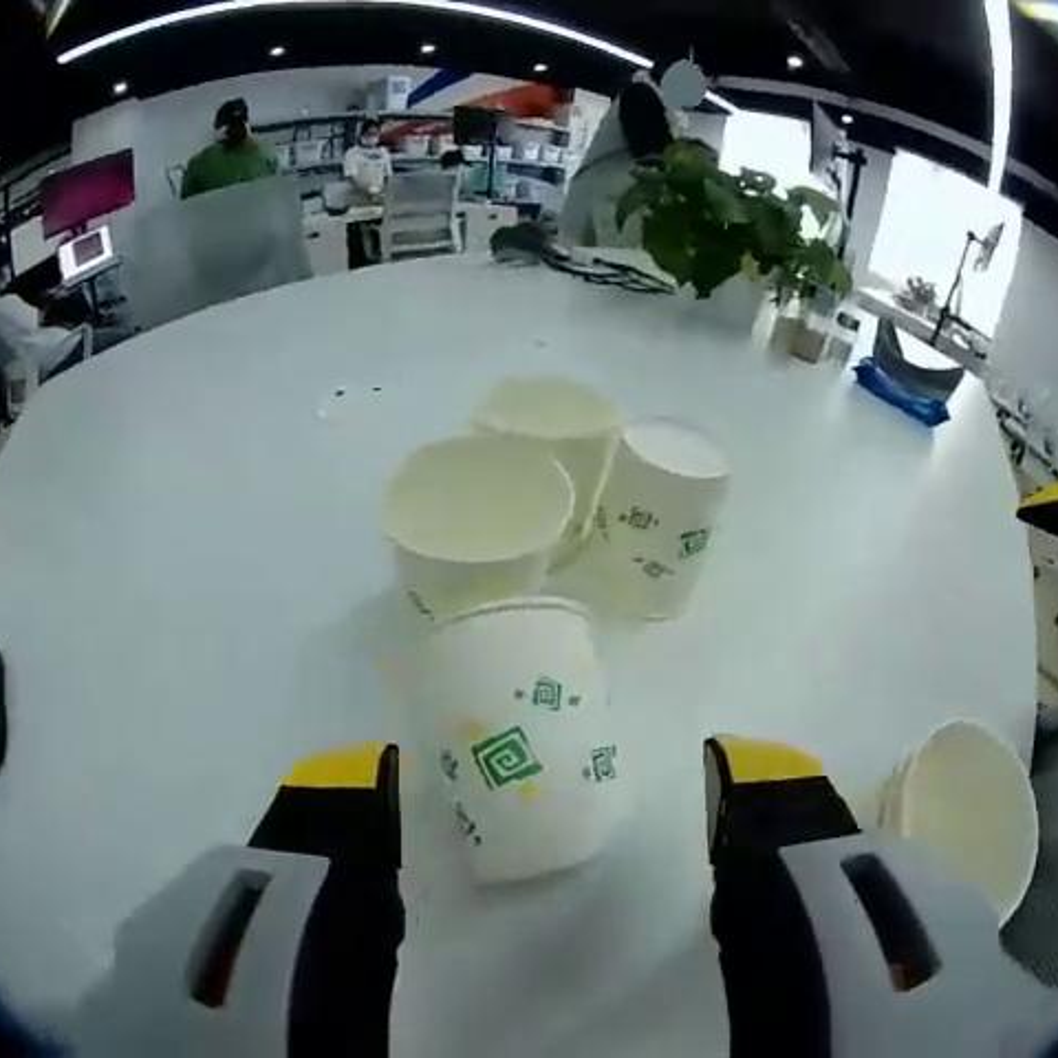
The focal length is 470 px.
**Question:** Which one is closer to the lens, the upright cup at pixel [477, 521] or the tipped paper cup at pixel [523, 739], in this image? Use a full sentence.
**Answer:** Measured from the camera, the closer of the upright cup at pixel [477, 521] and the tipped paper cup at pixel [523, 739] is the tipped paper cup.

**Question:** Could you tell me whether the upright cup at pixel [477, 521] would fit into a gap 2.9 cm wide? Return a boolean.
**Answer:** false

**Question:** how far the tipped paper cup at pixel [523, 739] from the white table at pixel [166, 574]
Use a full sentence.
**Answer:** The distance separating the tipped paper cup at pixel [523, 739] and the white table is roughly 24.4 cm.

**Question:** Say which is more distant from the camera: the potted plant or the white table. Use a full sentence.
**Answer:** From the camera's viewpoint, the farther of the potted plant and the white table is the potted plant.

